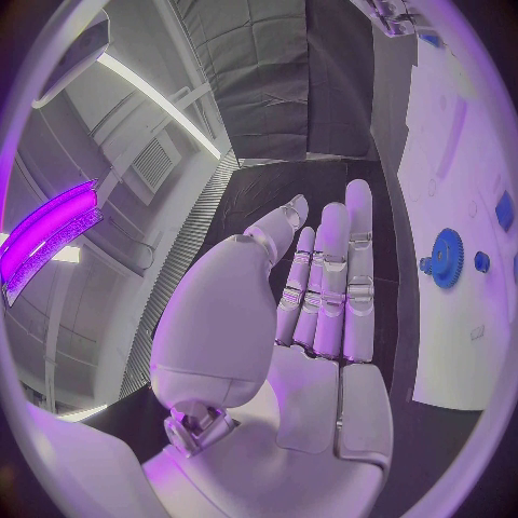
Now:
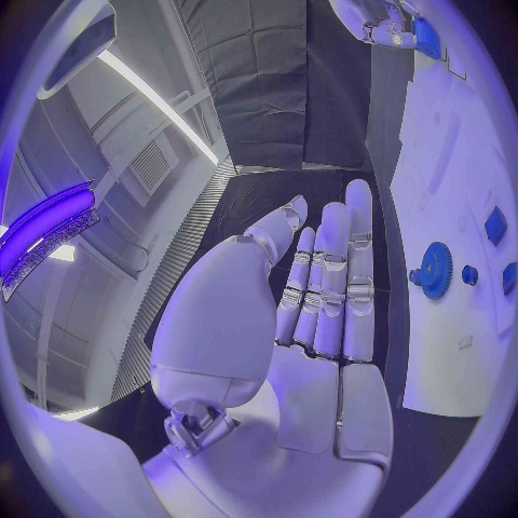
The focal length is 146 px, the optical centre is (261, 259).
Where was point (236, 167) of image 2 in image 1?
[239, 161]
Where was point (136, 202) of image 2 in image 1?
[140, 200]
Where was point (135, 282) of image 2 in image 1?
[141, 279]
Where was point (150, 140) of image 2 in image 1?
[151, 138]
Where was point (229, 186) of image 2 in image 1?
[232, 179]
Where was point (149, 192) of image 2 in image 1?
[152, 190]
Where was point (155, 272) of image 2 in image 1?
[161, 269]
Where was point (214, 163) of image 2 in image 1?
[216, 157]
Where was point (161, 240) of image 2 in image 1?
[166, 236]
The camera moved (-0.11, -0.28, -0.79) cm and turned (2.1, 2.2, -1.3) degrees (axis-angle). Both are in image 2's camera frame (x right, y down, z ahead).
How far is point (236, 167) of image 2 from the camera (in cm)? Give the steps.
Same point in image 1: (239, 161)
Lens distortion: too large to triangulate
Depth ≈ 135.3 cm
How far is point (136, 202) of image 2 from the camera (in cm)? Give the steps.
Same point in image 1: (140, 200)
Lens distortion: too large to triangulate
Depth ≈ 132.6 cm
